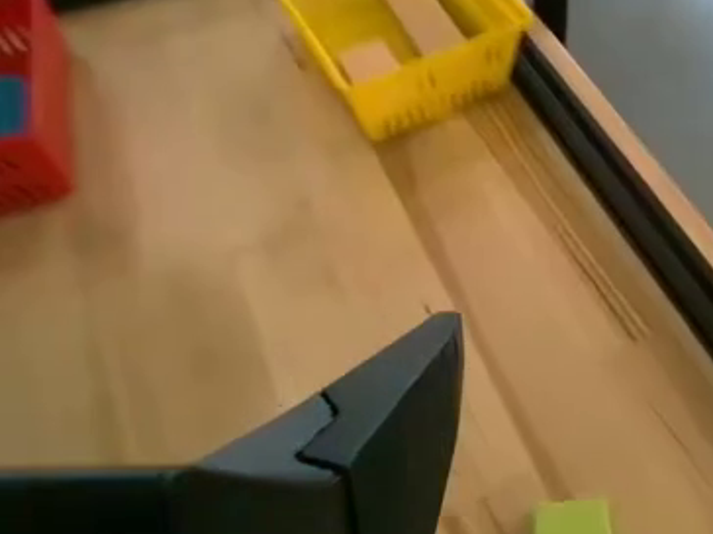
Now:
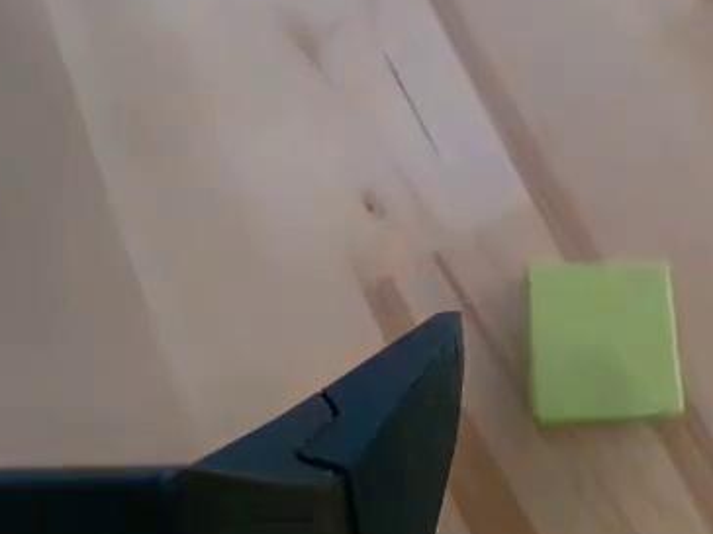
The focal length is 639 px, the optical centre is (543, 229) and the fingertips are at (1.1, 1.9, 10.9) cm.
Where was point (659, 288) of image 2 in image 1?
[602, 516]
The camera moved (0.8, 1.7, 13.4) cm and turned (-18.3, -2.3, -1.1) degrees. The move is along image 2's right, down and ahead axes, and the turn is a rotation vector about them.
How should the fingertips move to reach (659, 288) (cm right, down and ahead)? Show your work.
Match in image 1: (602, 516)
Lens distortion: too large to triangulate
Depth by eye ≈ 13.0 cm
Right of the camera = (x − centre x) × depth ÷ focal length = (659 − 543) × 13.0 ÷ 639 = 2.4 cm
Down from the camera = (y − centre y) × depth ÷ focal length = (288 − 229) × 13.0 ÷ 639 = 1.2 cm
From the fingertips = (right, down, depth) − fingertips = (2.4, 1.2, 13.0) − (1.1, 1.9, 10.9) = (1.3, -0.7, 2.1) cm
Would closing now pinch that exact spot? no
